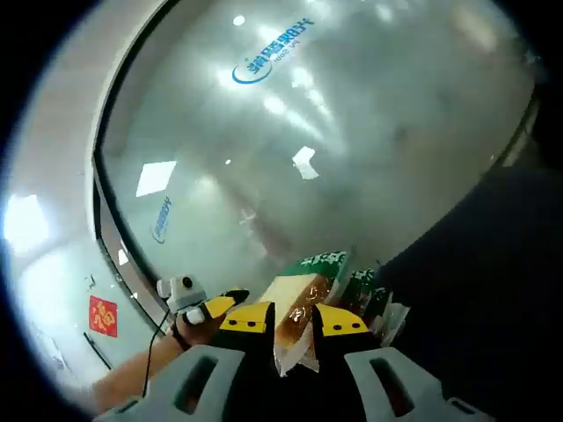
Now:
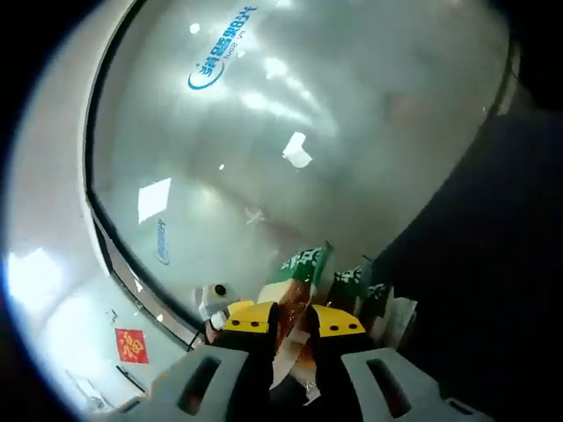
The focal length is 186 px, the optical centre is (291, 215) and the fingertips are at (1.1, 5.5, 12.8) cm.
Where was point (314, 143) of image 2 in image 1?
[322, 158]
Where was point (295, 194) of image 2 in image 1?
[294, 203]
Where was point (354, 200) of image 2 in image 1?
[347, 219]
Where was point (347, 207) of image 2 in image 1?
[340, 224]
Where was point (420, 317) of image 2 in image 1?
[407, 326]
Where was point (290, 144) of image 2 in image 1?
[298, 155]
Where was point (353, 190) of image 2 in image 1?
[351, 211]
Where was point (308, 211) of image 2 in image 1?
[303, 221]
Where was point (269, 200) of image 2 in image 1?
[267, 203]
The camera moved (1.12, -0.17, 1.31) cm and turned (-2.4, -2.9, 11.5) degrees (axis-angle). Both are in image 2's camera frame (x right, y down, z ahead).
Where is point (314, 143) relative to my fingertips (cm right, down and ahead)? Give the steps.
Match in image 1: (322, 158)
Lens distortion: small
With the camera's turn undone = (322, 158) rotated by (2.4, 2.9, -11.5) degrees = (319, 143)
Parallax in x = 319 - 314 = 5 px, too small to triangulate
Depth by eye: about 31.2 cm
Right of the camera: about 4.0 cm
Down from the camera: about -12.9 cm
Offset = (right, down, depth) - fingertips = (4.0, -12.9, 31.2) - (1.1, 5.5, 12.8) = (2.9, -18.4, 18.4) cm
If I closed now, would that point be between the fingertips? no
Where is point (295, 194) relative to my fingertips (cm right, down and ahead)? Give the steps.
Match in image 1: (294, 203)
Lens distortion: small
With the camera's turn undone = (294, 203) rotated by (2.4, 2.9, -11.5) degrees = (300, 194)
Parallax in x = 300 - 295 = 5 px, too small to triangulate
Depth by eye: about 35.7 cm
Right of the camera: about 0.6 cm
Down from the camera: about -4.1 cm
Offset = (right, down, depth) - fingertips = (0.6, -4.1, 35.7) - (1.1, 5.5, 12.8) = (-0.5, -9.6, 22.9) cm
If I closed now, would that point be between the fingertips? no
